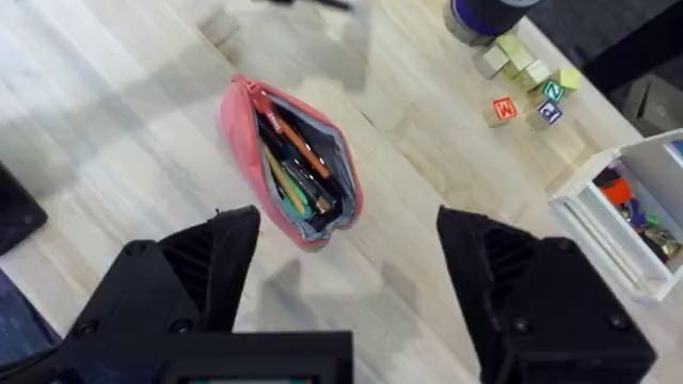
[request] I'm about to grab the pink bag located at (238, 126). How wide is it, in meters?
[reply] Around 0.112 m, I'd say.
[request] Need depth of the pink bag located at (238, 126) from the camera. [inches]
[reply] The pink bag located at (238, 126) sits about 17.1 in away.
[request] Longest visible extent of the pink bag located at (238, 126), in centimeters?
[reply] I'd guess 19.6 cm.
